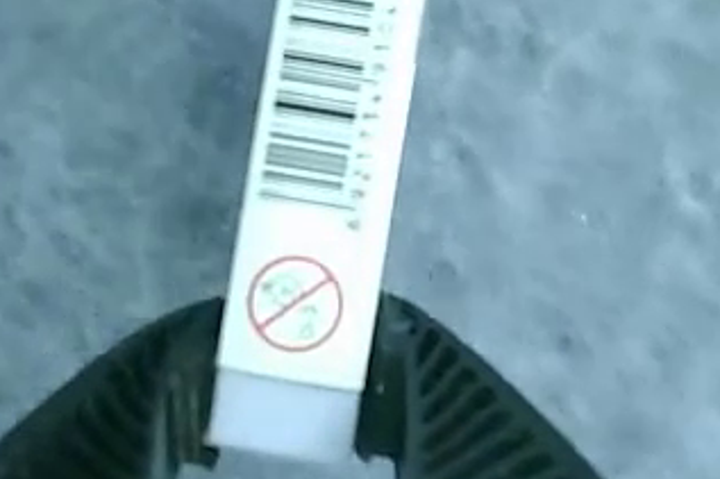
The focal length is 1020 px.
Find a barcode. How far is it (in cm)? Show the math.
Pixel: (323, 89)
Endpoints: (280, 68), (372, 81)
Size in the image = sqrt((372 - 280)**2 + (81 - 68)**2) = 93 px
Real size ~ 1.0 cm
Depth = focal length * real size / size in the image = 1020 * 1.0 / 93 = 11.0 cm
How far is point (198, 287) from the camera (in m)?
0.151
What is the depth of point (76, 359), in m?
0.153
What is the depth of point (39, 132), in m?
0.147
